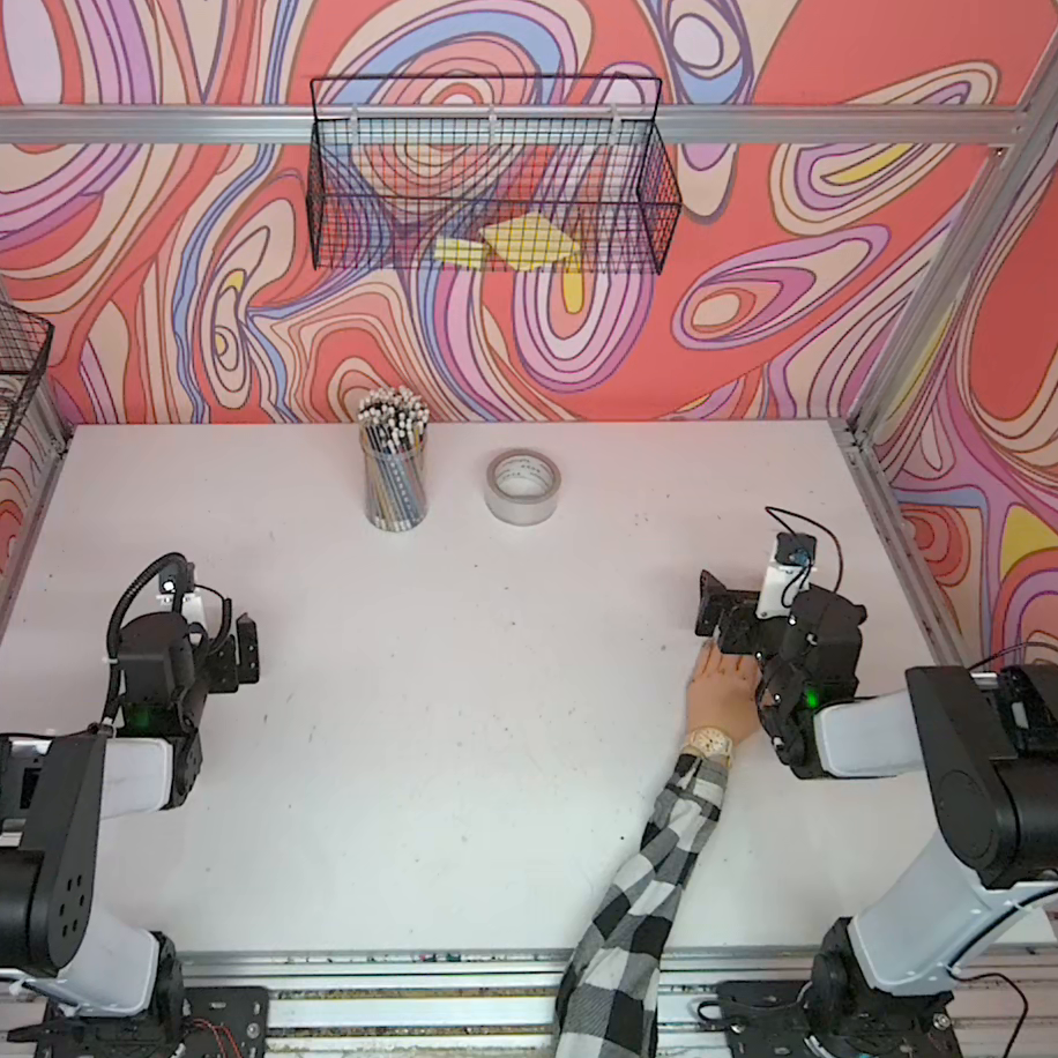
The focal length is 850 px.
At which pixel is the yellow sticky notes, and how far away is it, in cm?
(522, 241), 93.2 cm
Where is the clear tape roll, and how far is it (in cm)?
(520, 485), 115.1 cm
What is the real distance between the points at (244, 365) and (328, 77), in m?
0.411
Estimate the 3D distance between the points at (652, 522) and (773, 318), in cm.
32.5
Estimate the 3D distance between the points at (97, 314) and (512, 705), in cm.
73.4
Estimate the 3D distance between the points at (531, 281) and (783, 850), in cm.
72.4
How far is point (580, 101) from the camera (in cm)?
92.9
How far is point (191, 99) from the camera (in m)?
0.916
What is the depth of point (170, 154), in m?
0.961
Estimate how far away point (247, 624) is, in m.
0.881
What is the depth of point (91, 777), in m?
0.499
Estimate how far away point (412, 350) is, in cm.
117.6
